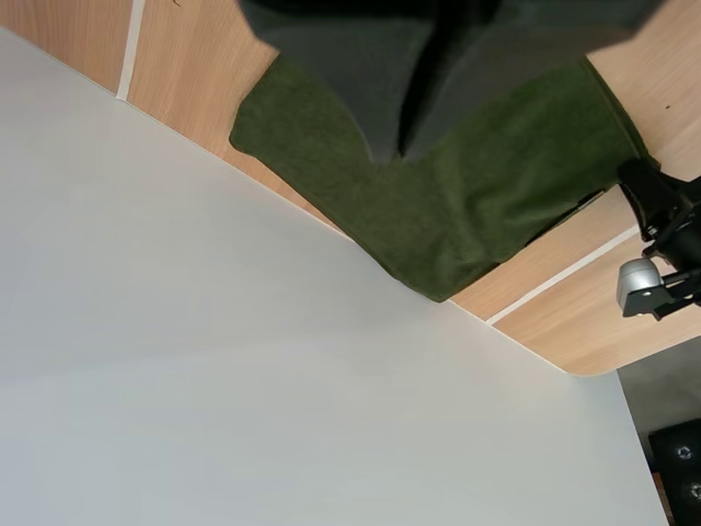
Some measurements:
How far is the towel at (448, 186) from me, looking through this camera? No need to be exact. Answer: approx. 20 inches
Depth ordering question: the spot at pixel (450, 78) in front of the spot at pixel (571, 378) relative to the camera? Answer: yes
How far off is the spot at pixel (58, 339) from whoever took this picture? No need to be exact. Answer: approx. 13 inches
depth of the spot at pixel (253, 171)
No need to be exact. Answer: approx. 22 inches
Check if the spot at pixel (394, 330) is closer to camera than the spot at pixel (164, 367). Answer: no
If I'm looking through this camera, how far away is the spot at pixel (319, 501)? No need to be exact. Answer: approx. 15 inches
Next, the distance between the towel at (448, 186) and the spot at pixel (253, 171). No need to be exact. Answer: approx. 10 inches
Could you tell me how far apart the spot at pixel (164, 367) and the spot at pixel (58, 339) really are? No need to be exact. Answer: approx. 3 inches
